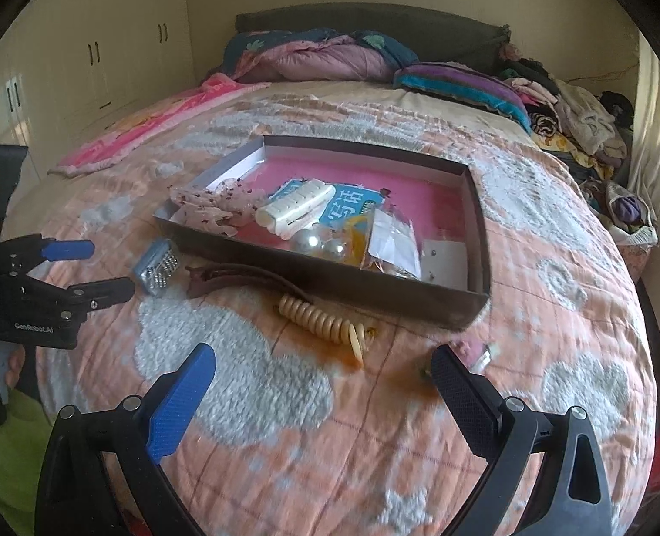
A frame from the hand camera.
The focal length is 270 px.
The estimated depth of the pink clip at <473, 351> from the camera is 5.5 in.
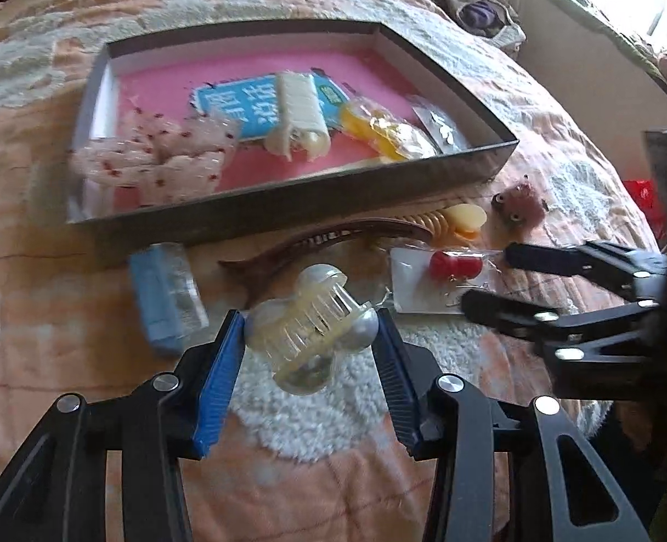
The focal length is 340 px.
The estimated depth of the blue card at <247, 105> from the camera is 9.0 in.
